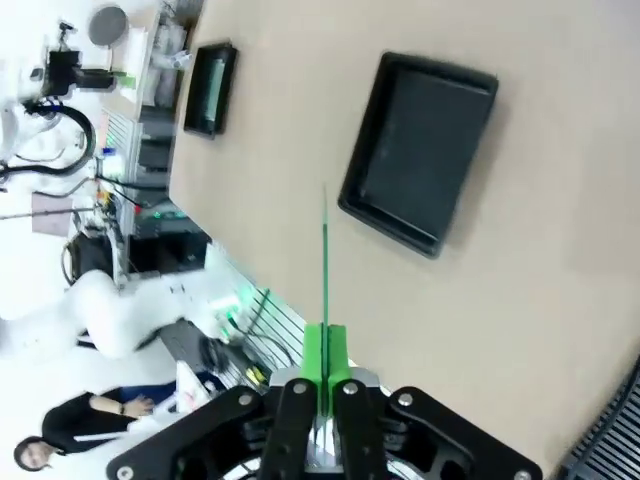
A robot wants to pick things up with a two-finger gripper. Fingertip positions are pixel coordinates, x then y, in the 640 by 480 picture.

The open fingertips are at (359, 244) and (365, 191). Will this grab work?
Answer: No

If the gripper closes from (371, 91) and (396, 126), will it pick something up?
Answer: Yes

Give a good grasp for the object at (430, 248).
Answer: [[462, 154], [491, 167]]

